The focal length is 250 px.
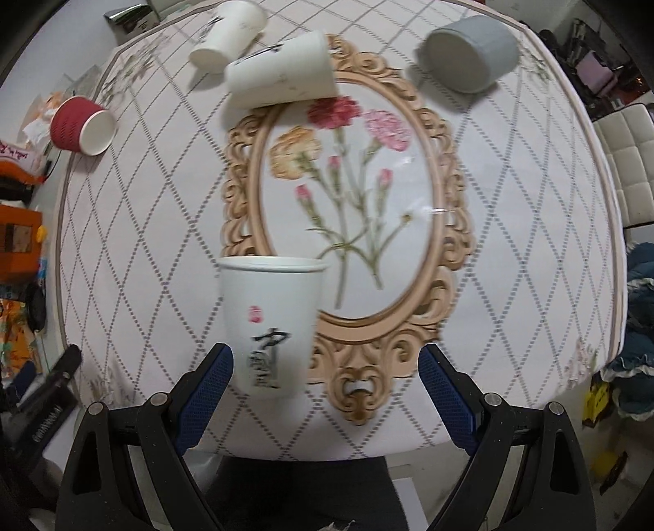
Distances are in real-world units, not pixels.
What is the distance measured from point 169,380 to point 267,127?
10.27 inches

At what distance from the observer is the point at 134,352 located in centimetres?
20.3

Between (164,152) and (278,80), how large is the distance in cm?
14.3

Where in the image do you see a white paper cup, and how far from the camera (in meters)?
[269, 322], 0.134 meters

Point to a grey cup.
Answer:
(469, 52)

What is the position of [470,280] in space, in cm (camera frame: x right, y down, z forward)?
(12.5, 0.3, 19.0)

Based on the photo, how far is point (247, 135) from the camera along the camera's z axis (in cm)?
19.8

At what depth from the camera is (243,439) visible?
0.648 feet

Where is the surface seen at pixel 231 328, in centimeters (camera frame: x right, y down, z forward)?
(-5.5, 3.0, 14.1)

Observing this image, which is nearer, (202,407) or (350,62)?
(202,407)

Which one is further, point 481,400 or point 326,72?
point 326,72

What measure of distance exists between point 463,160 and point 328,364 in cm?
21.9

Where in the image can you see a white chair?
(630, 163)

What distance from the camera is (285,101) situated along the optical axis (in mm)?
182

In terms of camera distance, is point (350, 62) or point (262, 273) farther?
point (350, 62)

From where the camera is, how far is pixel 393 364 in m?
0.19

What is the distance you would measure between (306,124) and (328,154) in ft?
0.13

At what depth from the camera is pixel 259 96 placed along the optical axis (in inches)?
6.53

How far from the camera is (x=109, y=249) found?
20.5cm

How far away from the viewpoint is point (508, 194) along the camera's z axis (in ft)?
0.62
